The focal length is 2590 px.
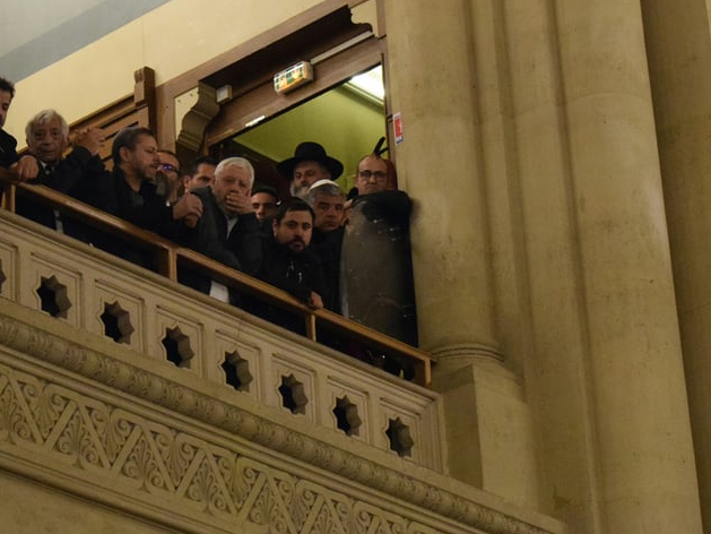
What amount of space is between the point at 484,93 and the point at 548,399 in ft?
5.37

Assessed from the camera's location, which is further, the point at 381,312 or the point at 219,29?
the point at 219,29

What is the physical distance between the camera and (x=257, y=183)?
566 inches

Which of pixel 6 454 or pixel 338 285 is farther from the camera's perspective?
pixel 338 285

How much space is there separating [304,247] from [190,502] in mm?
1896

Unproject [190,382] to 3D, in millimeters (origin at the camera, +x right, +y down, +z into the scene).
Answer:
(-643, 451, 10086)

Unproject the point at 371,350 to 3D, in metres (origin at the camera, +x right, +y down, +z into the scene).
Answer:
(0.07, 0.38, 11.92)

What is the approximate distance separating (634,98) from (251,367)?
2647 mm

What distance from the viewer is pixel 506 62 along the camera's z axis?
1271cm

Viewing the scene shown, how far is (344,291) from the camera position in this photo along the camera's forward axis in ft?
40.8

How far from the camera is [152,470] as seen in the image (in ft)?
32.6

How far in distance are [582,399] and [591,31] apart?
1865 millimetres

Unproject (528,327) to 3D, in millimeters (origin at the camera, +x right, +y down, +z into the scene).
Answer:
(811, 284, 12176)

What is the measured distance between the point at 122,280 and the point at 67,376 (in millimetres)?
835

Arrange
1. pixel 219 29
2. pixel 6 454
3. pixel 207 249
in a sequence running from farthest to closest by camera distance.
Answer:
pixel 219 29, pixel 207 249, pixel 6 454

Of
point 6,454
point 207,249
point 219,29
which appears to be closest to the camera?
point 6,454

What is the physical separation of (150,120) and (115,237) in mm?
4962

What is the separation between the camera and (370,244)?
41.0 ft

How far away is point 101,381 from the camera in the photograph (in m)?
9.77

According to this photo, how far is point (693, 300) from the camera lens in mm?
12433

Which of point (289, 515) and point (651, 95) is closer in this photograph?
point (289, 515)

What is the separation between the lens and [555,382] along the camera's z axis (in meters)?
12.0

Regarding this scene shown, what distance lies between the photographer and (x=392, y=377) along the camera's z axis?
1163 cm
